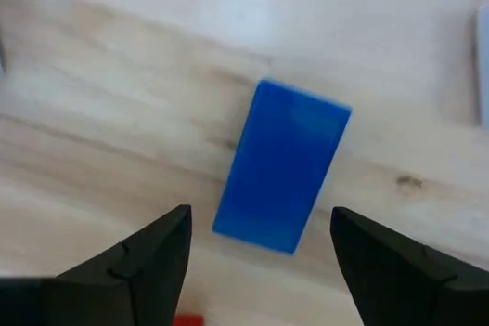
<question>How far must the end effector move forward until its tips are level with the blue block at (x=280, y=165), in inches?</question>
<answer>0.4 inches</answer>
